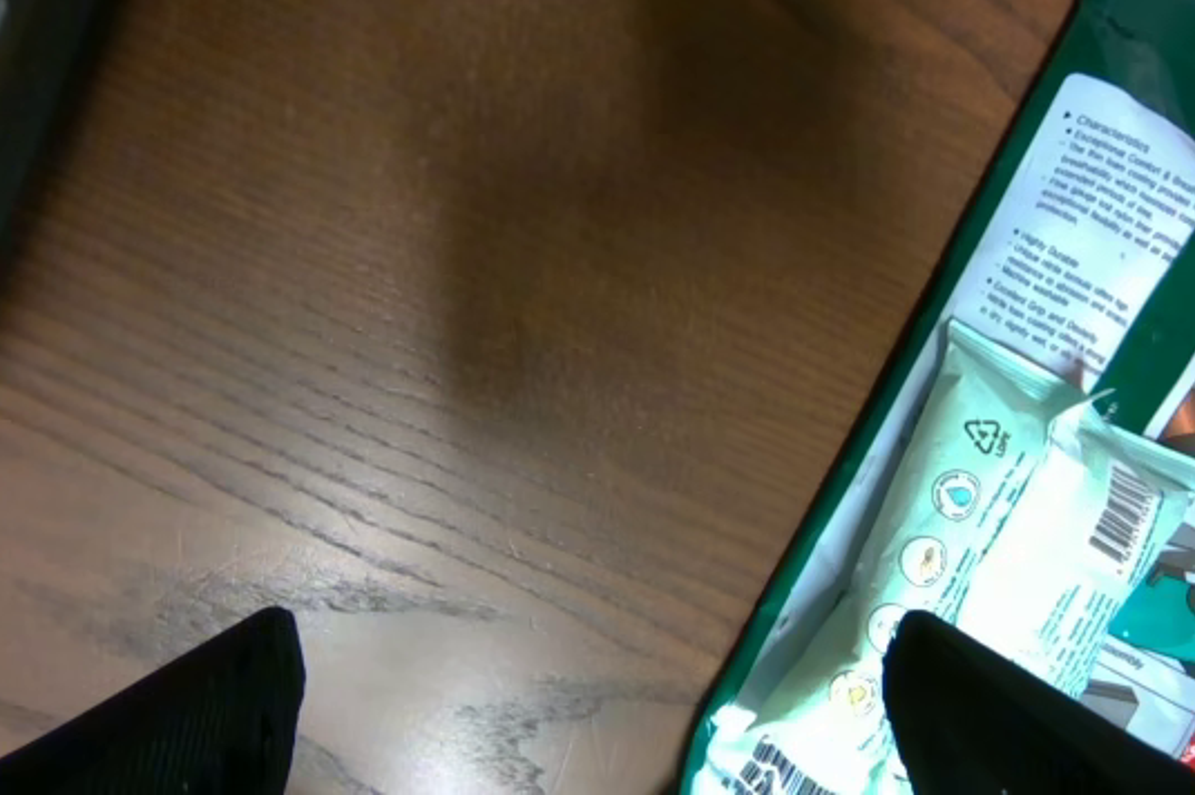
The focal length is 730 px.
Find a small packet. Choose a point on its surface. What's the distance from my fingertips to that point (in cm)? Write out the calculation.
Where the fingertips would meet: at (582, 649), depth ≈ 9.5 cm
Small packet: at (1037, 501), depth ≈ 18.6 cm
Forward = object depth − fingertip depth = 18.6 − 9.5 = 9.1 cm
Right of the fingertips ≈ 11.7 cm
Down from the fingertips ≈ -0.6 cm
Distance = √(forward² + right² + down²) = √(9.1² + 11.7² + (-0.6)²) = 14.8 cm
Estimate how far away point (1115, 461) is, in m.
0.193
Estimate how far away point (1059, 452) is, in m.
0.188
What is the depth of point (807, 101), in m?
0.199
